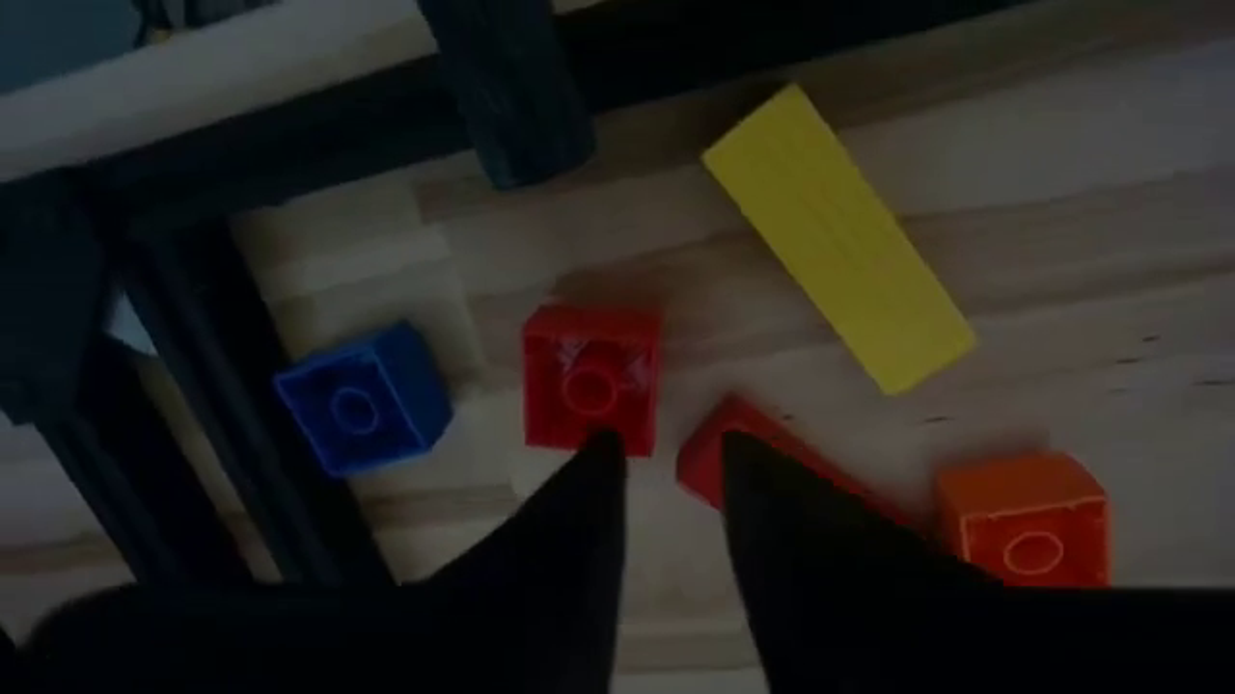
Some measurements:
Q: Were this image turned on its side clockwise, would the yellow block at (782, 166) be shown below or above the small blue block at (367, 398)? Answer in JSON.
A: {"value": "below"}
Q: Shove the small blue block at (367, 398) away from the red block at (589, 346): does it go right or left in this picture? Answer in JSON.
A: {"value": "left"}
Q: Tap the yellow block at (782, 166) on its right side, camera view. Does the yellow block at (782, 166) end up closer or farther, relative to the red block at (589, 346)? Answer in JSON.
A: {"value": "closer"}
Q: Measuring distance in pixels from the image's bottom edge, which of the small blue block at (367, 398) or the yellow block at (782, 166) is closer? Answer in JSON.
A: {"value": "the small blue block"}
